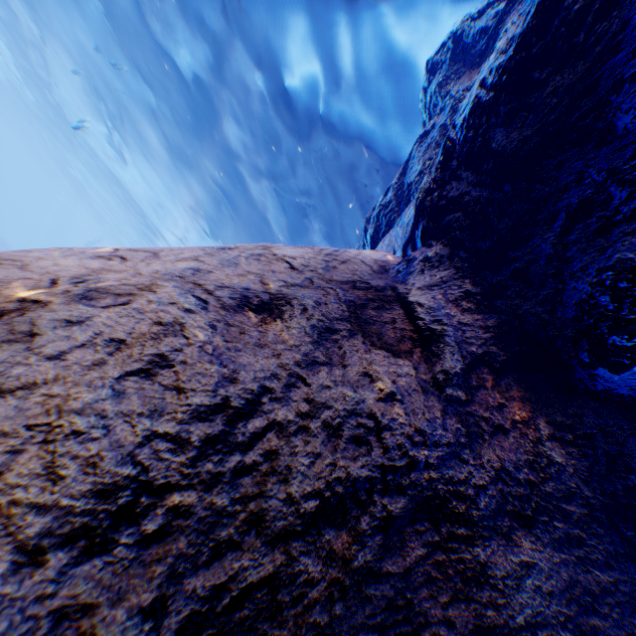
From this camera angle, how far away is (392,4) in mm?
5656

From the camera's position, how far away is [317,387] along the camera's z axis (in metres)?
1.66

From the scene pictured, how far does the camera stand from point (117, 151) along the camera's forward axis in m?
21.2

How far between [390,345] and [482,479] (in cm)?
91

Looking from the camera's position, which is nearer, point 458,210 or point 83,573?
point 83,573

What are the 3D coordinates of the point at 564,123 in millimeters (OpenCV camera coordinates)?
(1408, -1108, 1813)

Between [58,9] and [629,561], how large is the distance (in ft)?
77.1

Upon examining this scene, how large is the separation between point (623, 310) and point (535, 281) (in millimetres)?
494

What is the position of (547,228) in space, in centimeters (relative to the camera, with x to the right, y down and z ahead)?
(143, -56, 198)

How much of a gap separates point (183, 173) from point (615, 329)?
1853cm

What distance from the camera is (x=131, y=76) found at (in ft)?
44.3

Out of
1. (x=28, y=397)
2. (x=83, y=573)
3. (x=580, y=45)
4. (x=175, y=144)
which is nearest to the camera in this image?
(x=83, y=573)

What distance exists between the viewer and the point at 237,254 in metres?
2.31

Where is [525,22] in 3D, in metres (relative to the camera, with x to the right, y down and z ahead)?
(1.27, -1.81, 1.94)

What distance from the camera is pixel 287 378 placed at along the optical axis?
5.26ft

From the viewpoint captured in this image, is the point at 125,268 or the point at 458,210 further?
the point at 458,210

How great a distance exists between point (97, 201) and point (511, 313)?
156ft

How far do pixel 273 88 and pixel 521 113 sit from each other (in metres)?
8.74

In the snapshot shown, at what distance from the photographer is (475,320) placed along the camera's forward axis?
2244 millimetres

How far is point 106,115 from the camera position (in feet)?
60.2

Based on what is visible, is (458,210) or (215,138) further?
(215,138)

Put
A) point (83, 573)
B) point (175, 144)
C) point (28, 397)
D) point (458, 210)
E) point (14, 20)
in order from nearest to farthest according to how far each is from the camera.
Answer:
point (83, 573) < point (28, 397) < point (458, 210) < point (175, 144) < point (14, 20)

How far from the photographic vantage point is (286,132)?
9469 mm
